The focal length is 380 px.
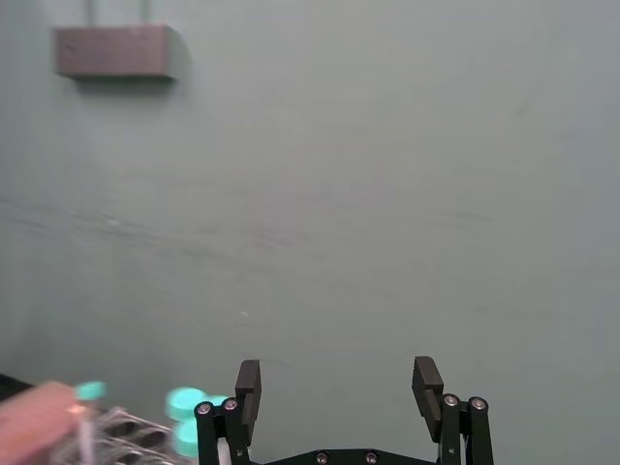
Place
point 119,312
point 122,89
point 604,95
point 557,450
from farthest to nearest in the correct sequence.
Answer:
point 119,312
point 122,89
point 557,450
point 604,95

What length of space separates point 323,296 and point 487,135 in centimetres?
31.8

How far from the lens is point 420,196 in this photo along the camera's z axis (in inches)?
20.54

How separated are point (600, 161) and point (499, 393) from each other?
1.094 feet

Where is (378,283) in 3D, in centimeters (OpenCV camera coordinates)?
(10.0, 7.3, 55.3)

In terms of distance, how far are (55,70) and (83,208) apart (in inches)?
9.06

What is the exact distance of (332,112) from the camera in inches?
21.08

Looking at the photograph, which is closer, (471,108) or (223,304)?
(471,108)

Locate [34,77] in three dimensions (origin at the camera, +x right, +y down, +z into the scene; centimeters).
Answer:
(-47.4, -26.9, 65.0)

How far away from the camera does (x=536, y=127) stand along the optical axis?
0.47m

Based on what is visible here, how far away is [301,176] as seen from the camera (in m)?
0.56

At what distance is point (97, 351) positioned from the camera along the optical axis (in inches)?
27.35

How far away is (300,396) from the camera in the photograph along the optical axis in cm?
60.8

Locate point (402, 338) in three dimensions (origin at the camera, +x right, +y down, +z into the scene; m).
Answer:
(0.136, 0.154, 0.556)

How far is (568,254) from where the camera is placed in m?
0.48

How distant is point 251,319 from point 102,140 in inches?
15.27

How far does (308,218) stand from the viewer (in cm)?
56.6

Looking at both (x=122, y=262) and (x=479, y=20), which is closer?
(x=479, y=20)

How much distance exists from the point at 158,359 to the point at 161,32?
533mm

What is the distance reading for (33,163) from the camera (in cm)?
67.4

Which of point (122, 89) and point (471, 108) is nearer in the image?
point (471, 108)

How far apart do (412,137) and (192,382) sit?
0.53 metres

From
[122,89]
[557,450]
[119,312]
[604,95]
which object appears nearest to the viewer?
[604,95]
